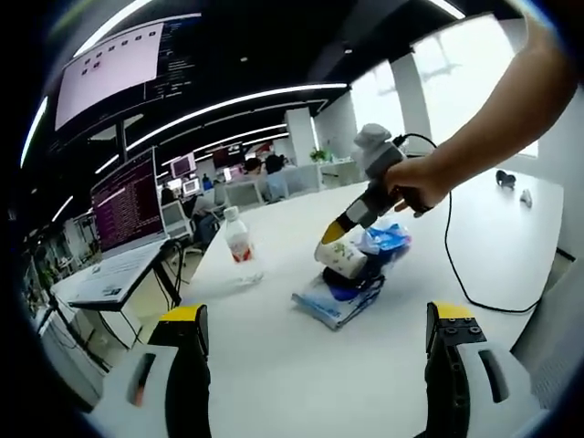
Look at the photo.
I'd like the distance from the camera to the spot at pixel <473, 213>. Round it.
I'd say 50 centimeters.

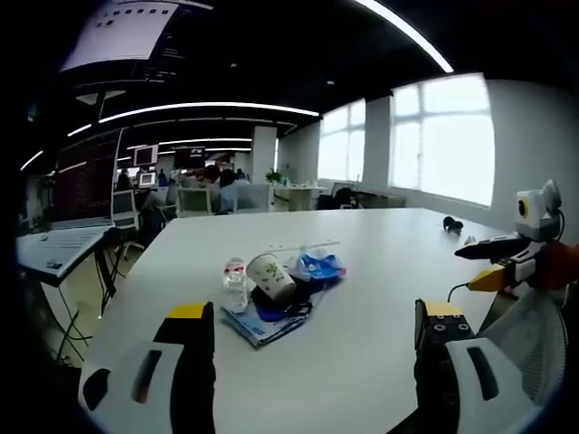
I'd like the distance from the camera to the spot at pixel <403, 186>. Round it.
I'd say 272 centimeters.

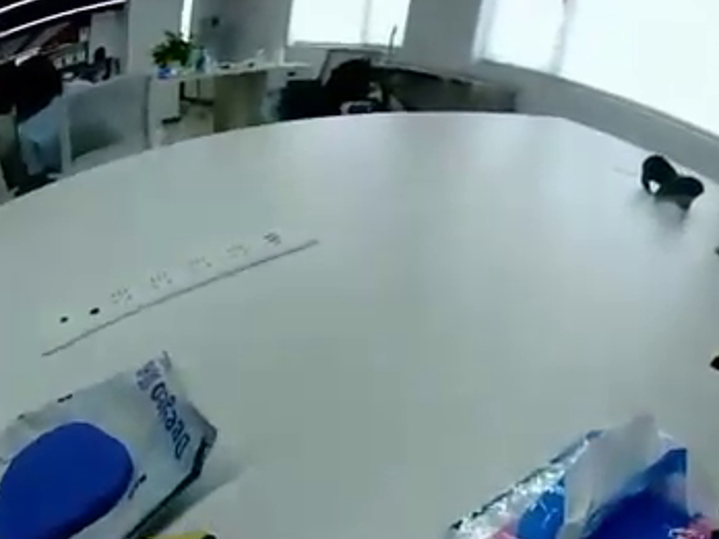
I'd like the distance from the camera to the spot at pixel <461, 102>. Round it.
I'd say 219 centimeters.

